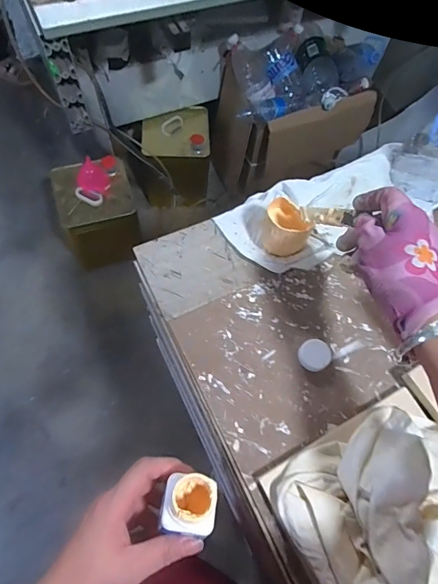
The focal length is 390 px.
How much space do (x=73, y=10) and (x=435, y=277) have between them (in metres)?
0.831

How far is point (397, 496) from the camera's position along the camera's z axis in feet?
1.075

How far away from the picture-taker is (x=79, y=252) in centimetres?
139.8

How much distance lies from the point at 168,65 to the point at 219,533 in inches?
55.15

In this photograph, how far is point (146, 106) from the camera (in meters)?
1.312

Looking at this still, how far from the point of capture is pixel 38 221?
1.473 metres

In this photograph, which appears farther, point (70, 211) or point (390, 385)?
point (70, 211)

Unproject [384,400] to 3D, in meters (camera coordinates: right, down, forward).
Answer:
(0.189, 0.124, 0.439)

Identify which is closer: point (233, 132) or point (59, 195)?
point (59, 195)

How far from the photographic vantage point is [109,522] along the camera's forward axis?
0.909ft

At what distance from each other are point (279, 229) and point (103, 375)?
104.7 cm

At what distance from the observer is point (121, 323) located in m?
1.360

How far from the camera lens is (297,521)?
0.357 m

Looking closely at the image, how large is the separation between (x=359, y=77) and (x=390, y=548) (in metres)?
1.414

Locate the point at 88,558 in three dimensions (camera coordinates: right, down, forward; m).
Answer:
(-0.091, 0.186, 0.269)

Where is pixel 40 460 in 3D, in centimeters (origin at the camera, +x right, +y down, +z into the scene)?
(-56.9, 53.7, 122.6)

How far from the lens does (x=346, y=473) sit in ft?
1.219

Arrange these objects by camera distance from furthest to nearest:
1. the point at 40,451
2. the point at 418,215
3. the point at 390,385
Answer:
the point at 40,451, the point at 390,385, the point at 418,215

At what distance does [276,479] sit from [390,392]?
17.2 cm

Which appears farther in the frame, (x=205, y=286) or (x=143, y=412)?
(x=143, y=412)

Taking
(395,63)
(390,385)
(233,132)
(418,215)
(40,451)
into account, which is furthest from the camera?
(395,63)

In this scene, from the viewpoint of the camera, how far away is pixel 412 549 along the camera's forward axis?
0.314m

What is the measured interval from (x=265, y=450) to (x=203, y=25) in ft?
4.120
